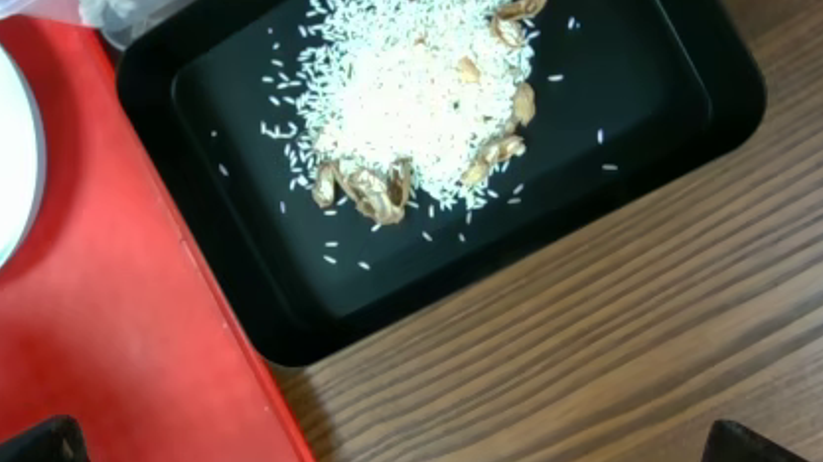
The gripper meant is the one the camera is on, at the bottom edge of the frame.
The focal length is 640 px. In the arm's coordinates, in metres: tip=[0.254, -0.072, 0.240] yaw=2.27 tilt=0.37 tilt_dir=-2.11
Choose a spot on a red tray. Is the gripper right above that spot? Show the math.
Red tray: pixel (97, 336)
Spot straight below the gripper: (455, 245)
Error right in the image ≈ -0.213 m
Error up in the image ≈ -0.059 m
Image right, in the arm's axes = (cos(yaw), sin(yaw)) = (cos(2.27), sin(2.27)) = (-0.644, 0.765)
Image up, in the arm's axes = (-sin(yaw), cos(yaw)) = (-0.765, -0.644)
Move = error right * image right + error up * image up = -0.213 * (-0.644, 0.765) + (-0.059) * (-0.765, -0.644) = (0.182, -0.125) m
Goal = tip + move = (0.254, -0.072) + (0.182, -0.125) = (0.436, -0.197) m
Length of the move = sqrt(0.182^2 + (-0.125)^2) = 0.221 m
Lined up (within 0.02 m)? 0.221 >= 0.02, so no
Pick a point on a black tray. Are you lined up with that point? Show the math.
Black tray: pixel (660, 87)
Spot straight below the gripper: (455, 245)
Error right in the image ≈ 0.102 m
Error up in the image ≈ 0.082 m
Image right, in the arm's axes = (cos(yaw), sin(yaw)) = (cos(2.27), sin(2.27)) = (-0.644, 0.765)
Image up, in the arm's axes = (-sin(yaw), cos(yaw)) = (-0.765, -0.644)
Move = error right * image right + error up * image up = 0.102 * (-0.644, 0.765) + 0.082 * (-0.765, -0.644) = (-0.128, 0.025) m
Goal = tip + move = (0.254, -0.072) + (-0.128, 0.025) = (0.126, -0.047) m
Length of the move = sqrt((-0.128)^2 + 0.025^2) = 0.130 m
Lined up (within 0.02 m)? 0.130 >= 0.02, so no
